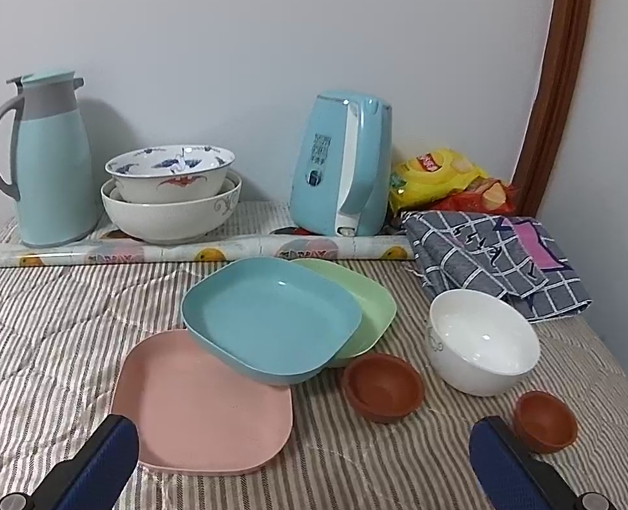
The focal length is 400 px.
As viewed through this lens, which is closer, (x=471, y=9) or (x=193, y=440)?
(x=193, y=440)

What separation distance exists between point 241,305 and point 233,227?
23.1cm

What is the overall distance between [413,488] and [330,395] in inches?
4.44

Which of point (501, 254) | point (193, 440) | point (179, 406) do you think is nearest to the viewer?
point (193, 440)

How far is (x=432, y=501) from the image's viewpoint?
0.253m

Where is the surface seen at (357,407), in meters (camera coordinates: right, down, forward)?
(0.036, 0.123, 0.302)

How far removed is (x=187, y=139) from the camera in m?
0.594

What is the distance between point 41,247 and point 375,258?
46.8 centimetres

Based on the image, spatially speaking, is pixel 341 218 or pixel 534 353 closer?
pixel 534 353

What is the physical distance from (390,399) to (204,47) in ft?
1.770

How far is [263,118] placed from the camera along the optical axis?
0.608 metres

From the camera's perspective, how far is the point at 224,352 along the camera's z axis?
11.34 inches

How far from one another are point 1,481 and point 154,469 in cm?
14.0

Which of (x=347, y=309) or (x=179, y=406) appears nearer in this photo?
(x=179, y=406)

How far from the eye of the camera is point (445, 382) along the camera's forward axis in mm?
369

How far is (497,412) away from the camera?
338 millimetres

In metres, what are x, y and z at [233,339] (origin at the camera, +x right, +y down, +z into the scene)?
(-0.069, 0.072, 0.333)

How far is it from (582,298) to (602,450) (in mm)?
251

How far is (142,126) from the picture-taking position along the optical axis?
1.844ft

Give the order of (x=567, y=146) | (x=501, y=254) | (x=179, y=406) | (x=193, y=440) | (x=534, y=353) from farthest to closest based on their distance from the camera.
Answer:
(x=567, y=146) → (x=501, y=254) → (x=534, y=353) → (x=179, y=406) → (x=193, y=440)

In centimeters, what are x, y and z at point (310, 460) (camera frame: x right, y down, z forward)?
(-0.2, 15.7, 27.7)

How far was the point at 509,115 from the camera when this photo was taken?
695 millimetres

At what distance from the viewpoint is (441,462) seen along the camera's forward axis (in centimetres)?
28.5
